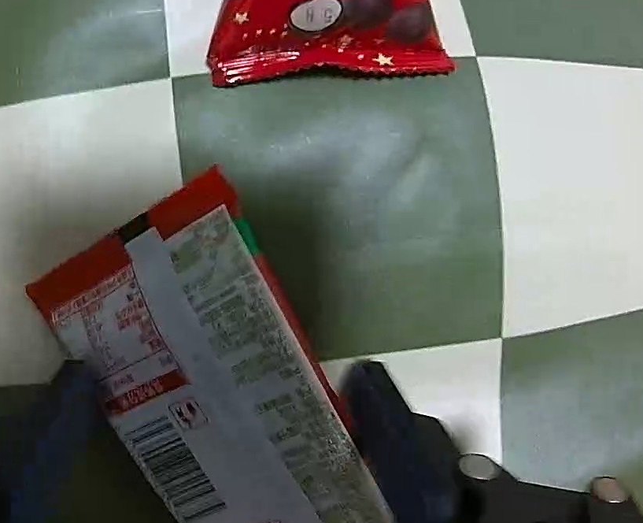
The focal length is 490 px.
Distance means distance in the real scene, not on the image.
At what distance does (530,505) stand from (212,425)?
0.076m

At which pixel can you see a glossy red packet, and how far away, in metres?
(218,418), 0.112 metres

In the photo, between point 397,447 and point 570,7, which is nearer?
point 397,447

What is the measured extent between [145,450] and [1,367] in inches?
1.87

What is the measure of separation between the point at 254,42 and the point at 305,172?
3.5cm

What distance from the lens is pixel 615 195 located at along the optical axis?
137 mm

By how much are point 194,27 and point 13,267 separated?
0.079m

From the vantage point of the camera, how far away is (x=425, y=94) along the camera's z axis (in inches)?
4.91

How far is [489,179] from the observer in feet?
0.426

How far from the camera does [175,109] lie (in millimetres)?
112

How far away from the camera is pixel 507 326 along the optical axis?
0.435 feet

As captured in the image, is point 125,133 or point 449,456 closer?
point 449,456

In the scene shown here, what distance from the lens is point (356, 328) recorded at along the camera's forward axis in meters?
0.125

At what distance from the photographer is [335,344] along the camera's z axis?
0.124 meters

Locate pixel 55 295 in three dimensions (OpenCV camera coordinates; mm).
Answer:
(-65, 9, 108)

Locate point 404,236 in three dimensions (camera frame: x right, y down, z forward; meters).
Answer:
(0.022, -0.006, 0.127)

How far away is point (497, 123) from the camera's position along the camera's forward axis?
5.09 inches

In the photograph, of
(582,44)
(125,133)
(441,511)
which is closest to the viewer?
(441,511)
